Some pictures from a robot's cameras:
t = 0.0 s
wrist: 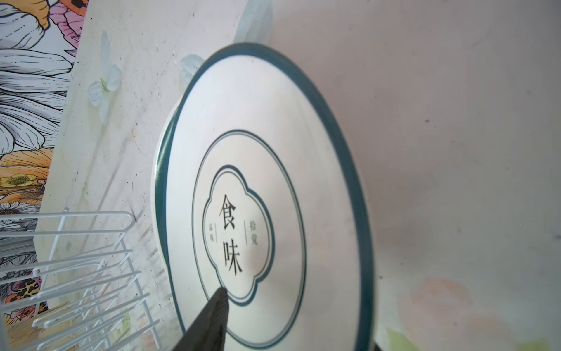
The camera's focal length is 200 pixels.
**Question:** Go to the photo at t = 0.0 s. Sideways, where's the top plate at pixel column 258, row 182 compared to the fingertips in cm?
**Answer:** 0.9 cm to the left

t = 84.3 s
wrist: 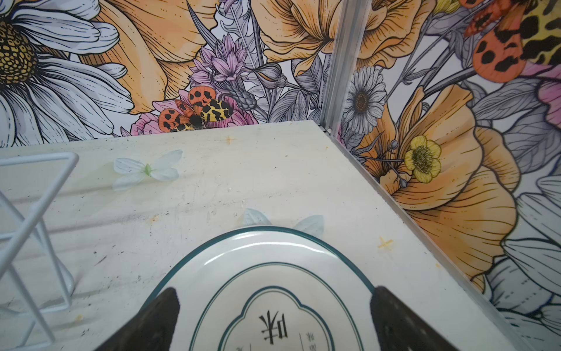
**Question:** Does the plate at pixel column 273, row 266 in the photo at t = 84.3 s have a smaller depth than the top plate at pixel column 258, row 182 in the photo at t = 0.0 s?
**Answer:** No

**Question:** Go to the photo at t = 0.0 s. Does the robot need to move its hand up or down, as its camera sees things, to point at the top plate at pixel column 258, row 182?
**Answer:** Up

